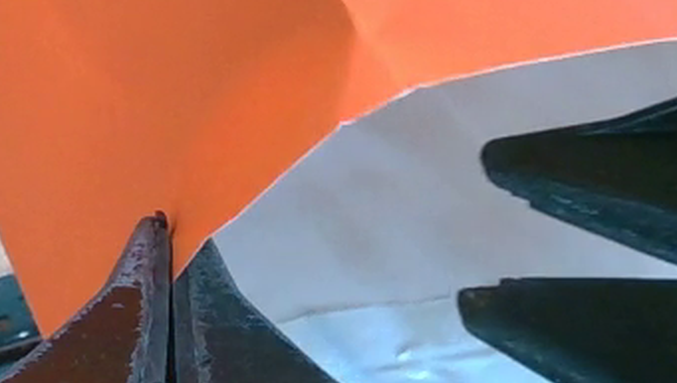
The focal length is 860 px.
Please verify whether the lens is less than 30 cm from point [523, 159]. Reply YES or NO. YES
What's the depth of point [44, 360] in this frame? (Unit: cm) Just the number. 8.3
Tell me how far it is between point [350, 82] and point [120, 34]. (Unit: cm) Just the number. 6.2
